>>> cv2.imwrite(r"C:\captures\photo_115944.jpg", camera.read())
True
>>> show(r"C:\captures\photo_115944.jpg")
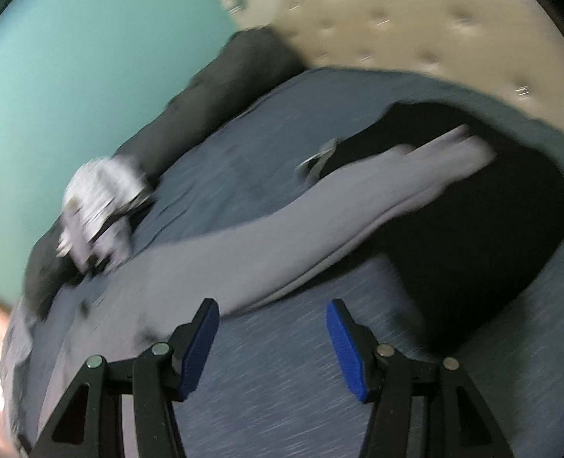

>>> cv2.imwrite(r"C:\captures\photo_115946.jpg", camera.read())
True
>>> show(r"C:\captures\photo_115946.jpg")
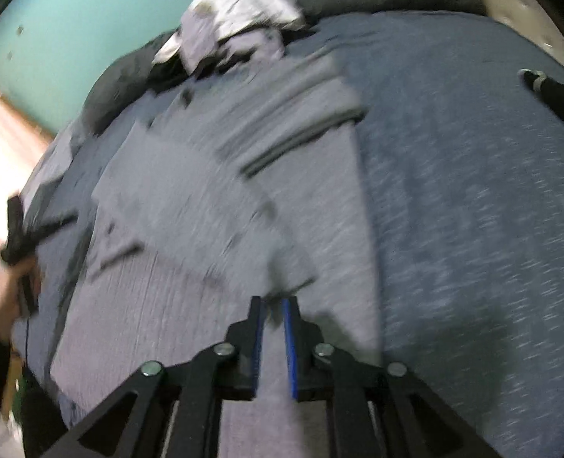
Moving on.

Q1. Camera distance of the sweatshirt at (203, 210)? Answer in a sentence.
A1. Relative to the camera, the sweatshirt at (203, 210) sits at a depth of 0.213 m.

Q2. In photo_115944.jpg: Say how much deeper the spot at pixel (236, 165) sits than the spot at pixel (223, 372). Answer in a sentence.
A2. From the viewpoint, the spot at pixel (236, 165) is farther than the spot at pixel (223, 372) by approximately 0.285 m.

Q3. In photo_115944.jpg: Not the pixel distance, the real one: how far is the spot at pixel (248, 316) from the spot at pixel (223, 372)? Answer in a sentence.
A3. Measured point to point, the spot at pixel (248, 316) and the spot at pixel (223, 372) are 0.074 m apart.

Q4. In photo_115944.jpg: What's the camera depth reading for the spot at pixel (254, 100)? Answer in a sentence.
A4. The distance between the lens and the spot at pixel (254, 100) is 0.717 m.

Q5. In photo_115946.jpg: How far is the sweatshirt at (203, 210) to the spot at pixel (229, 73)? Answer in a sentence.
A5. The sweatshirt at (203, 210) and the spot at pixel (229, 73) sit about 0.447 m from each other.

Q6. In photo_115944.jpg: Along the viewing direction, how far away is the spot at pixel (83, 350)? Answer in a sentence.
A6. The image puts the spot at pixel (83, 350) at a depth of 0.369 m.

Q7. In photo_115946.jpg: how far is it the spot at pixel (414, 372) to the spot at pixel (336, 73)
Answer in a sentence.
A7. The 3D distance between the spot at pixel (414, 372) and the spot at pixel (336, 73) comes to 0.345 m.

